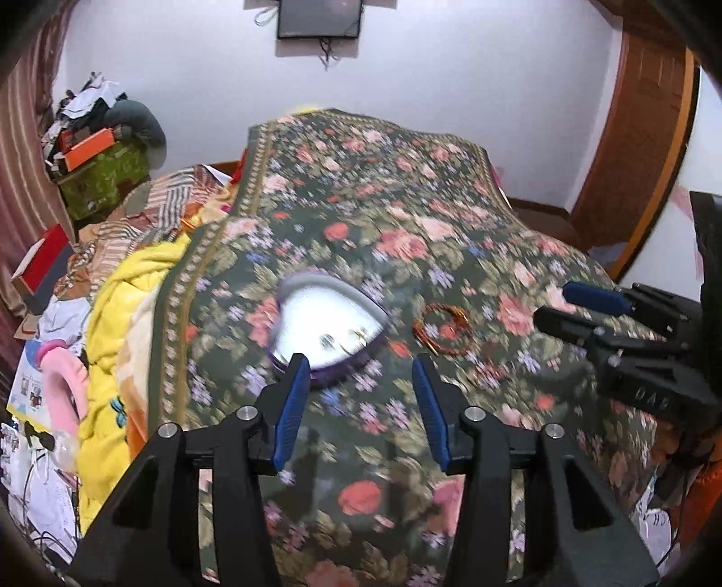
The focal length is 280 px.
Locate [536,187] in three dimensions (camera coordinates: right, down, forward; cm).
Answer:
(132.9, -79.0, 170.1)

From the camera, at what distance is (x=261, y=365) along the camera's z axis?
0.689ft

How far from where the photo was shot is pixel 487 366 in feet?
0.776

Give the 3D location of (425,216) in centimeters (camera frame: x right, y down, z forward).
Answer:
(8.8, -10.5, 37.1)

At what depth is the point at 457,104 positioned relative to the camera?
4.102ft

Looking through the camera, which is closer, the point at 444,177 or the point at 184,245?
the point at 184,245

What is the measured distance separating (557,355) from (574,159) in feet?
7.277

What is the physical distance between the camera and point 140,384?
20.6 centimetres

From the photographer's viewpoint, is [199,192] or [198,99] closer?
[199,192]

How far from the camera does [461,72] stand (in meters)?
1.097

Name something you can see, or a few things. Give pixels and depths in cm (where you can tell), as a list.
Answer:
- red-and-gold bead bracelet [445,329]
- floral bedspread [406,216]: 35.2 cm
- yellow blanket [121,325]
- heart-shaped jewelry box [326,323]: 22.3 cm

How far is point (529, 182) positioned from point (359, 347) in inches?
83.15

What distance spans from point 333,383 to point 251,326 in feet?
0.293

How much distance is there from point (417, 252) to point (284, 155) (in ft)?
1.427

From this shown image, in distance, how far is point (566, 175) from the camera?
1.614 meters

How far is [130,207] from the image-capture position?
2.295ft

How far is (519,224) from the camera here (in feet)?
2.072

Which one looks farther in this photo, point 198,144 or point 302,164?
point 198,144
